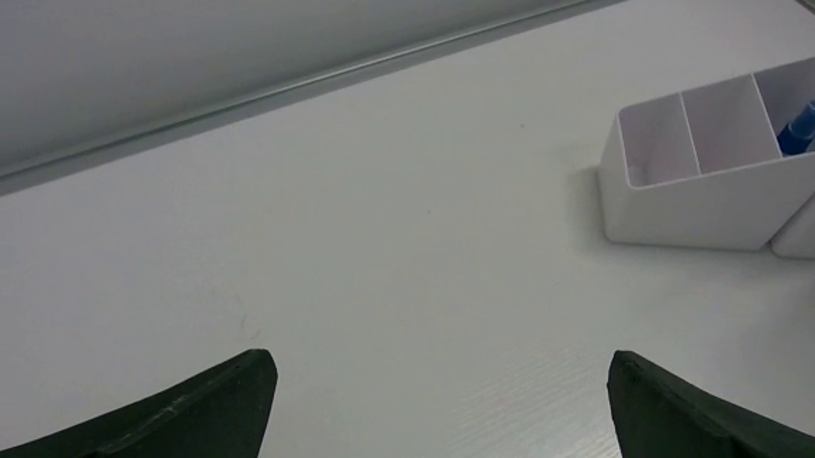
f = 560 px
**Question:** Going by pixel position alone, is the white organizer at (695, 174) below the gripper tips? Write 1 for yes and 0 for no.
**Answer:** 0

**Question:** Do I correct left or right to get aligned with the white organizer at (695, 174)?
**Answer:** right

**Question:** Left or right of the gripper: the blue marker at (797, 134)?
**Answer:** right

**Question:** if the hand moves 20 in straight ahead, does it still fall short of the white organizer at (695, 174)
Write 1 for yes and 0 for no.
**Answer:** 0

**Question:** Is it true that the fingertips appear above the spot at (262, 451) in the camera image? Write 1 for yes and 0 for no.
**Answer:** 1

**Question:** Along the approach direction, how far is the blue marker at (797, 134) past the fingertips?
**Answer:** about 271 mm

